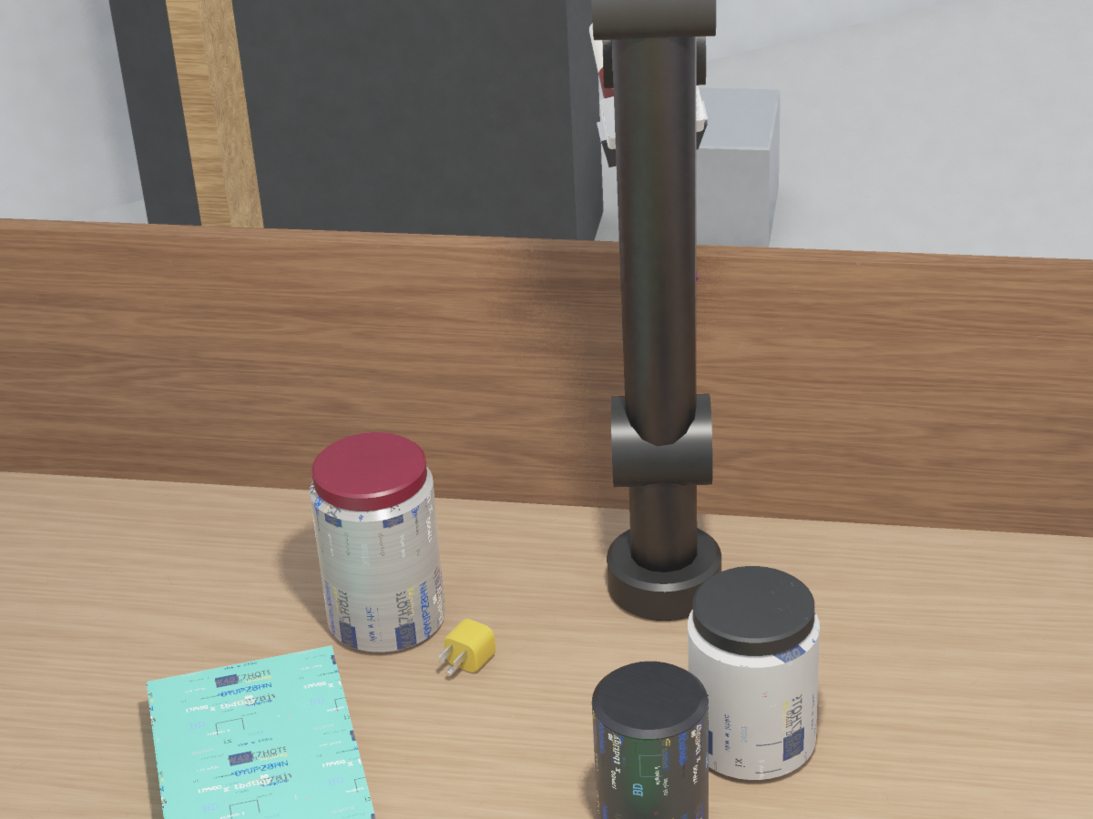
The charger at (468, 646) is at a depth of 1.5 meters.
From the viewpoint of this photo, pixel (835, 660) is 1.5 meters away.
From where the picture was taken, the jar at (756, 670) is about 1.3 meters away.
Looking at the can at (650, 743) and pixel (340, 557), the camera sits closer to the can at (650, 743).
